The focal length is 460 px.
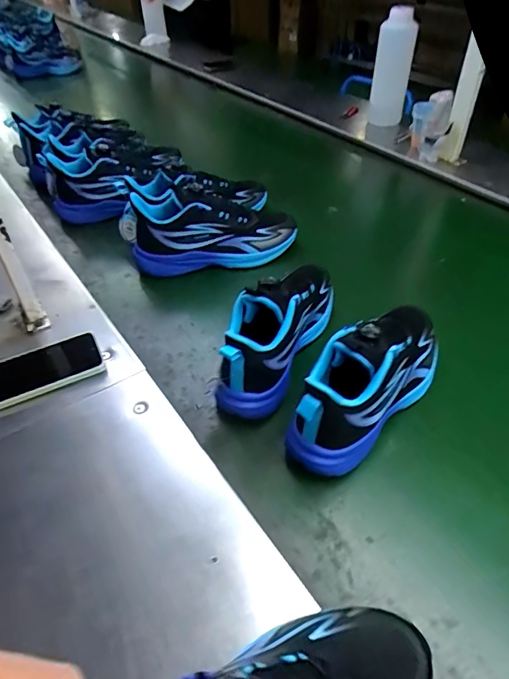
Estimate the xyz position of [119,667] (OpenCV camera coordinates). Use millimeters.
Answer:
(-106, 257, 363)

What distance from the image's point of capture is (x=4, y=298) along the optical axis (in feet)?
2.254

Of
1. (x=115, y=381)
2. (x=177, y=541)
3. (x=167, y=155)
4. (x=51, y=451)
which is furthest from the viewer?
(x=167, y=155)

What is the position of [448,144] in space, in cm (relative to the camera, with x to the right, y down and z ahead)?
(43.8, -44.0, 104.2)

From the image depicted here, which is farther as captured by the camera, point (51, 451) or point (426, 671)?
point (51, 451)

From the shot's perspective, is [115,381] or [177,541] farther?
[115,381]

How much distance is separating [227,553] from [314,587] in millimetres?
86

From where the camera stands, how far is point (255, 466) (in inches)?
20.52

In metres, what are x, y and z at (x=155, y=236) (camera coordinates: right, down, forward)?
(-0.153, -0.159, 0.719)

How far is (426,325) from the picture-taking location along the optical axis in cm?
59.7

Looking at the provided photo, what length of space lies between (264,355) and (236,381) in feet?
0.143

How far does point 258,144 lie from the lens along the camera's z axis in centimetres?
127.8

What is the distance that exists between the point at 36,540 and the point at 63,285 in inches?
16.22

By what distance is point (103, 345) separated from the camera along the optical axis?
2.051 feet

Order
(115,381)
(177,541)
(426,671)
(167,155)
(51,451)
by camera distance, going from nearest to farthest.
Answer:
(426,671) → (177,541) → (51,451) → (115,381) → (167,155)

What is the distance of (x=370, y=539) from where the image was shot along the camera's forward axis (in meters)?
0.449

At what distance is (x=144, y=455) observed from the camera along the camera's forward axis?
506mm

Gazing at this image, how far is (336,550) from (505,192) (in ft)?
2.805

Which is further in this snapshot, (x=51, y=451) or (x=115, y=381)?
(x=115, y=381)

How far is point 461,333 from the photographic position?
0.869m

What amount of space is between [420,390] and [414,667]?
12.25 inches

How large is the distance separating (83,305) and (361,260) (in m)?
0.737

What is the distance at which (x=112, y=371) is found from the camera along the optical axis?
59.4 cm
